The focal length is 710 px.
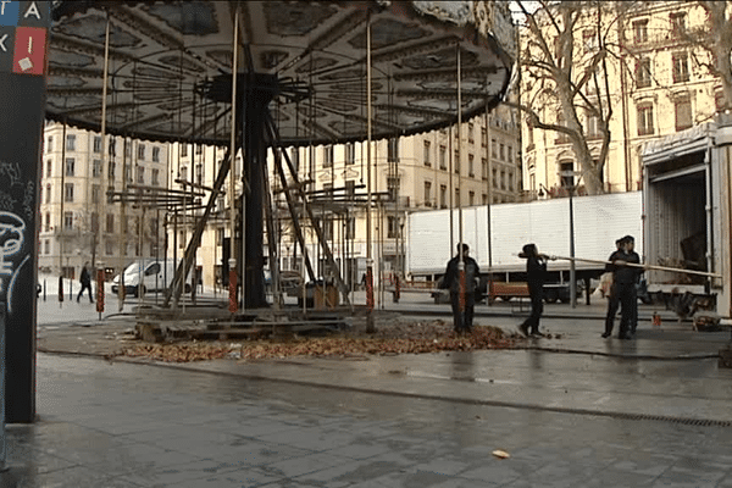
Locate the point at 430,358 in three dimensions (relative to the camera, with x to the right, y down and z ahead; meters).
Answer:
(0.94, 1.67, 10.41)

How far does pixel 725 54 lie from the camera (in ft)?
82.3

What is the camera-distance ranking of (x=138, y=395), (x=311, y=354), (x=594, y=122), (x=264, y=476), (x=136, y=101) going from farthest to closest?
(x=594, y=122) → (x=136, y=101) → (x=311, y=354) → (x=138, y=395) → (x=264, y=476)

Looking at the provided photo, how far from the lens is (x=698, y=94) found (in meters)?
51.1

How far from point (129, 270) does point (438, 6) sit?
33087mm

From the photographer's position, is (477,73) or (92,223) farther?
(92,223)

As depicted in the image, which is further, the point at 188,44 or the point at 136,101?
the point at 136,101

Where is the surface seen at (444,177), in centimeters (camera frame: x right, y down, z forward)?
(664, -561, 5997)

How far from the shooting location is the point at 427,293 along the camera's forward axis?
32562 millimetres

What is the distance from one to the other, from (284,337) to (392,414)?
21.6 ft

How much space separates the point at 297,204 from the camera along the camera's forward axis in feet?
59.4

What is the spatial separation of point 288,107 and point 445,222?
12.9m

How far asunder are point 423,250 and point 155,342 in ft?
68.3

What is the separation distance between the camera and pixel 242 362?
9852 millimetres

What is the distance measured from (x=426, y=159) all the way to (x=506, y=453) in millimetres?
53770

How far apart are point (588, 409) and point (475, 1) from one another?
853 centimetres

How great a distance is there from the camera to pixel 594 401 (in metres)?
6.77

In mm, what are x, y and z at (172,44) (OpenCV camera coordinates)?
(-4129, -4259, 15172)

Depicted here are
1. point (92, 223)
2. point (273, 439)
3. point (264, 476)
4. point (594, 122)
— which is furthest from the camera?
point (92, 223)

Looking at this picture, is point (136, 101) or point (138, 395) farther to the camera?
point (136, 101)

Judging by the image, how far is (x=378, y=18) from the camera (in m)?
12.8

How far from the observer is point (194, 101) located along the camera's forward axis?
18281mm

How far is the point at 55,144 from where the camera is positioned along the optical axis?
78.3 metres
